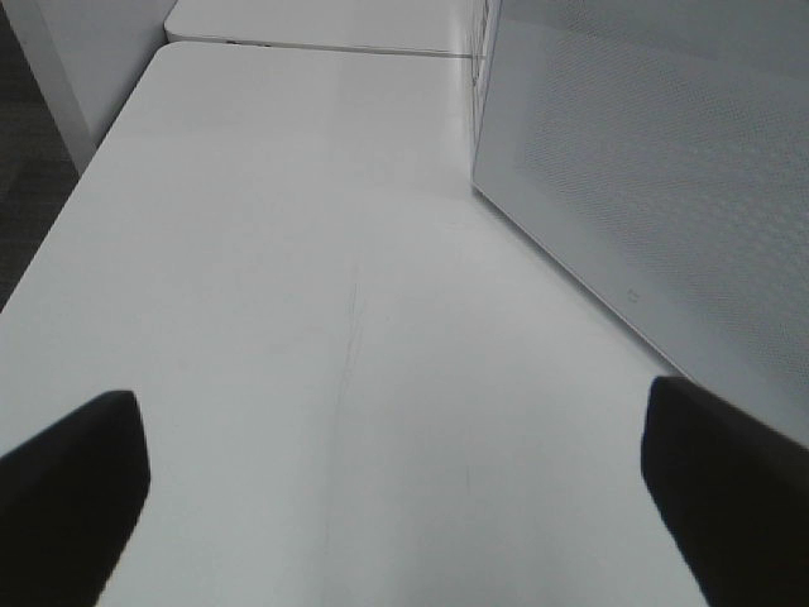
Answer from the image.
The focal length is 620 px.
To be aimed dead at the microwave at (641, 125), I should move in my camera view up.
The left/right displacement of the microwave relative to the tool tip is 144 millimetres to the right.
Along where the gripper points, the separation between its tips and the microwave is 271 millimetres.
